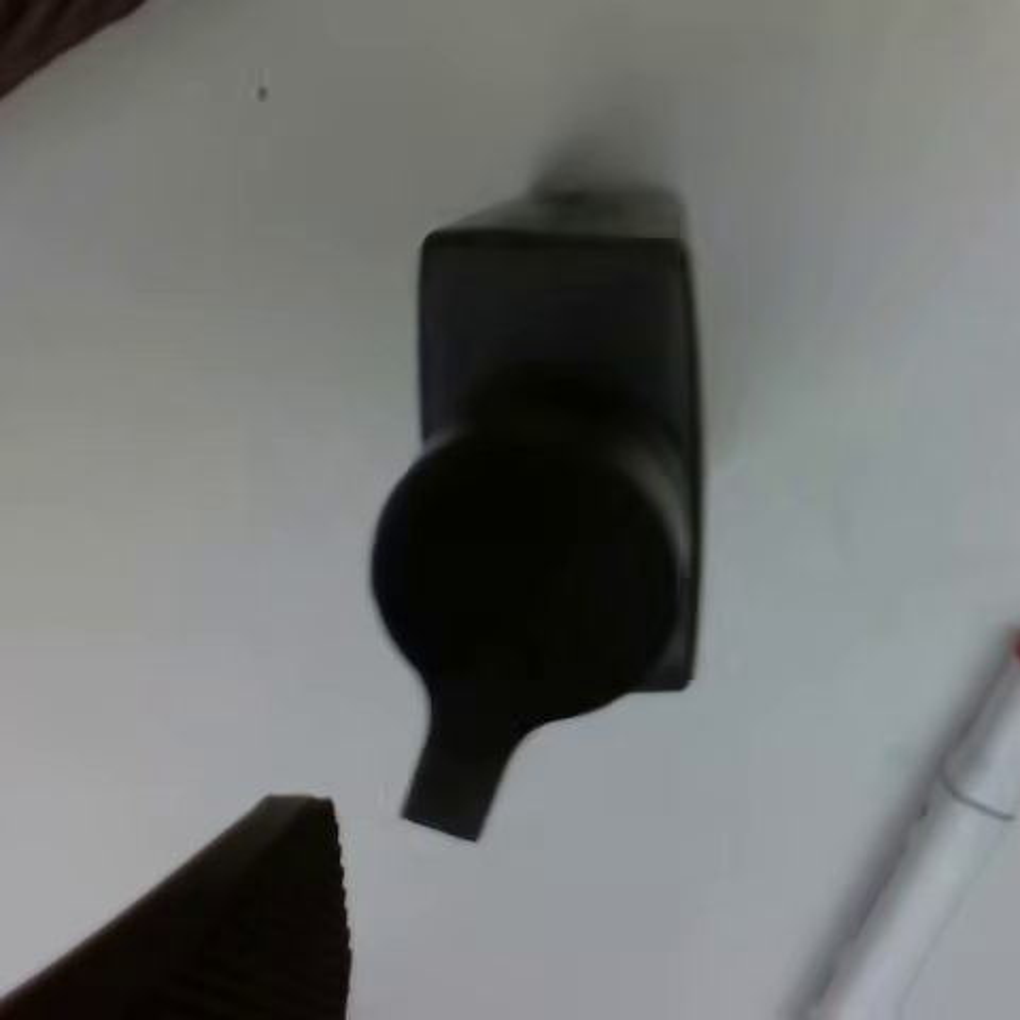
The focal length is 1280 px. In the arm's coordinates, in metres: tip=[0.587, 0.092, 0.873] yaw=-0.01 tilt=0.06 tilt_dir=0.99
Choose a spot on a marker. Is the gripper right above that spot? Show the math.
Marker: pixel (984, 776)
Where the gripper would land: (680, 421)
Error right in the image ≈ 0.066 m
Error up in the image ≈ -0.080 m
Image right, in the arm's axes = (cos(yaw), sin(yaw)) = (cos(-0.01), sin(-0.01)) = (1.000, -0.010)
Image up, in the arm's axes = (-sin(yaw), cos(yaw)) = (0.010, 1.000)
Move = error right × image right + error up × image up = 0.066 × (1.000, -0.010) + (-0.080) × (0.010, 1.000) = (0.065, -0.081) m
Target = tip + move = (0.587, 0.092) + (0.065, -0.081) = (0.652, 0.011) m
Distance to move = √(0.065² + (-0.081)²) = 0.104 m
Lined up (within 0.02 m)? 0.104 ≥ 0.02, so no
